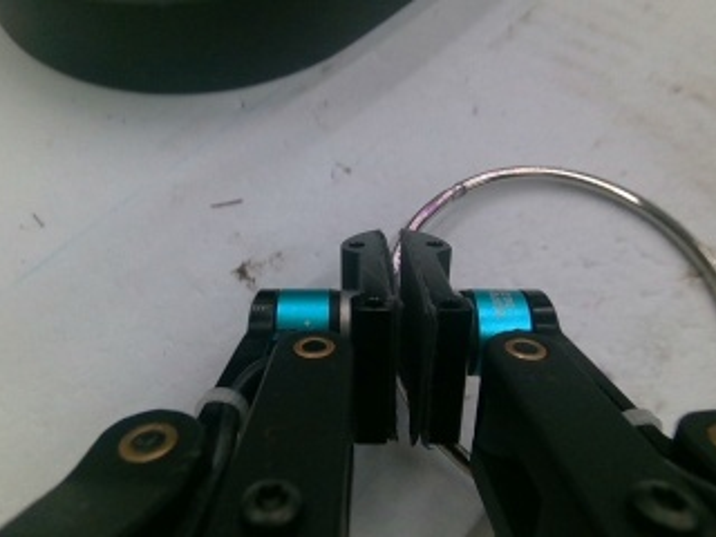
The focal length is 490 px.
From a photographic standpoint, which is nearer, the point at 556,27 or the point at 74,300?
the point at 74,300

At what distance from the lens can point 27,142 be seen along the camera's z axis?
0.136m

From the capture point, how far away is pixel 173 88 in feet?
0.472

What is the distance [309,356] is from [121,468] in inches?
1.02

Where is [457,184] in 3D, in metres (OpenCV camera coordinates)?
(0.027, -0.023, 0.134)

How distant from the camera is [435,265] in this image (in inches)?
3.44

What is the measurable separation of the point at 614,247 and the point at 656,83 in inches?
2.71

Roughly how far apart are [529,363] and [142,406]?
8.0 centimetres

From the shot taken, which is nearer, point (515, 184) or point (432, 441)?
point (432, 441)

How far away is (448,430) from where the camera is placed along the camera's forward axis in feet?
0.265

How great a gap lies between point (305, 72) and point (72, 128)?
72mm

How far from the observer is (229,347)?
4.33 inches

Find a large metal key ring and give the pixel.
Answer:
(658, 224)

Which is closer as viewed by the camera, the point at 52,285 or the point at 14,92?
the point at 52,285

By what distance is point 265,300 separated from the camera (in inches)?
3.21

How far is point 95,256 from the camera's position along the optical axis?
12.0 centimetres

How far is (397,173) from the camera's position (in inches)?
5.35

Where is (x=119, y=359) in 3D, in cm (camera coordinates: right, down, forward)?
(-5.4, 2.0, 10.8)
